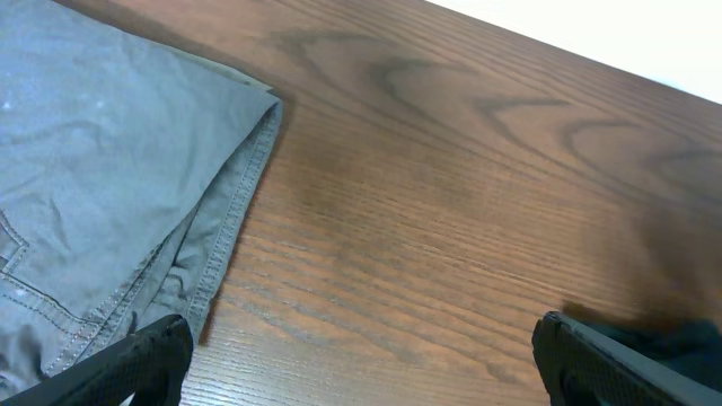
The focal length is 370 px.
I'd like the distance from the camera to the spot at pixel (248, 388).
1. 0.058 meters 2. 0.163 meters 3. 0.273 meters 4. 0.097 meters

3. 0.273 meters

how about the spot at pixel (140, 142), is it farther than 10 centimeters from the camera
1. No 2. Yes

2. Yes

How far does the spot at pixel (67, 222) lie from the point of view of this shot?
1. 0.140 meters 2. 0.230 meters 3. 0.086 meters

2. 0.230 meters

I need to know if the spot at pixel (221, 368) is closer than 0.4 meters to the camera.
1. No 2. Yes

2. Yes

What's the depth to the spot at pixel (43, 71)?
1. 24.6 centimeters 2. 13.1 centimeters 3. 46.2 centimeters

1. 24.6 centimeters

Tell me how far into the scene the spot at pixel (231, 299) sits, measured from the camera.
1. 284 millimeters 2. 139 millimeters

1. 284 millimeters

